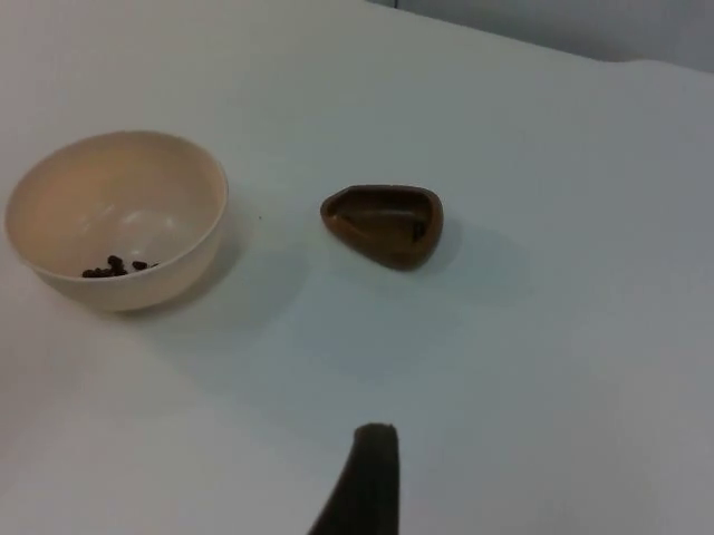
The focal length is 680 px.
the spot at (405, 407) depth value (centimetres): 43.3
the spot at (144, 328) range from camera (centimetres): 47.2
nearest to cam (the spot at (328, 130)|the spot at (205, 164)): spot at (205, 164)
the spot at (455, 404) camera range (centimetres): 43.5
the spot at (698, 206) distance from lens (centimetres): 55.5
